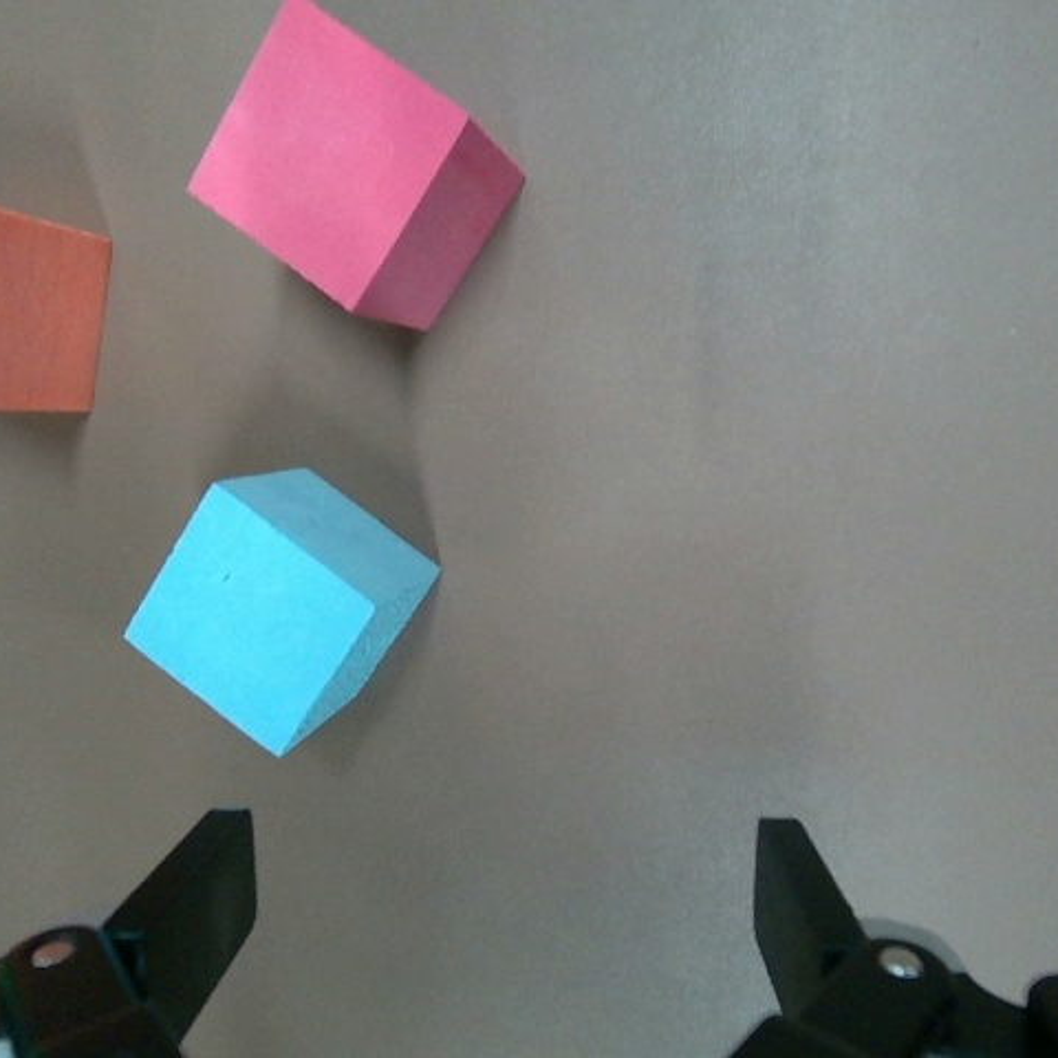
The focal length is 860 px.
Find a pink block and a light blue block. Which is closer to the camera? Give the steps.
Pink block: pixel (340, 159), depth: about 22.4 cm
Light blue block: pixel (281, 596), depth: about 24.7 cm
Depths: 22.4 < 24.7
Answer: pink block
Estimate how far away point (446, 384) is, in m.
0.289
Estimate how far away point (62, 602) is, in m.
0.329
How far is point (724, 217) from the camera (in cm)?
26.5
